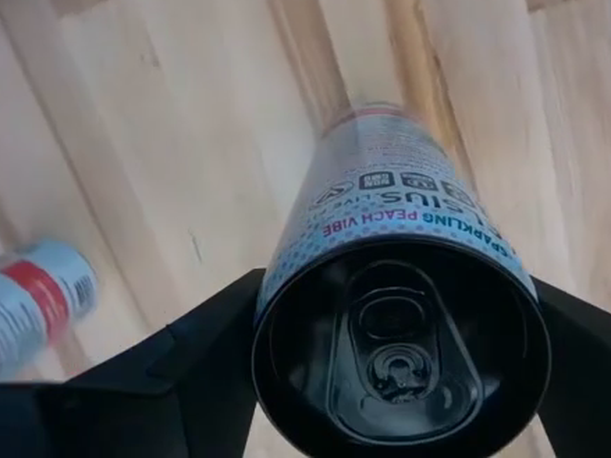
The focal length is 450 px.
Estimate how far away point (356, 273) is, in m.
0.086
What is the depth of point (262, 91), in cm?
23.1
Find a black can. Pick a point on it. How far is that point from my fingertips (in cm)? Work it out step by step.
Where the fingertips would meet: pixel (389, 291), depth: about 11.0 cm
Black can: pixel (401, 354), depth: about 8.8 cm
Ahead = object depth - fingertip depth = 8.8 - 11.0 = -2.2 cm
Right of the fingertips: about 0.0 cm
Down from the fingertips: about 0.9 cm
Straight-line distance = sqrt(ahead^2 + right^2 + down^2) = sqrt((-2.2)^2 + 0.0^2 + 0.9^2) = 2.4 cm
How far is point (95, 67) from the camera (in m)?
0.238
